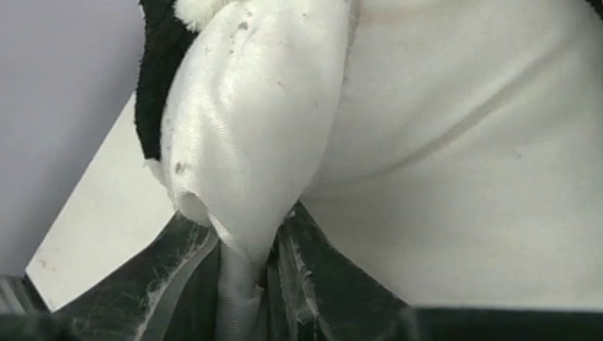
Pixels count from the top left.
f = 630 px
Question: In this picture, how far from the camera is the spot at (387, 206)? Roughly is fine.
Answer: About 7in.

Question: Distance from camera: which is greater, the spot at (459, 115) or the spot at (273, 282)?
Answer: The spot at (459, 115).

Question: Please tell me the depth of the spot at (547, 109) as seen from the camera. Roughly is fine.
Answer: About 7in.

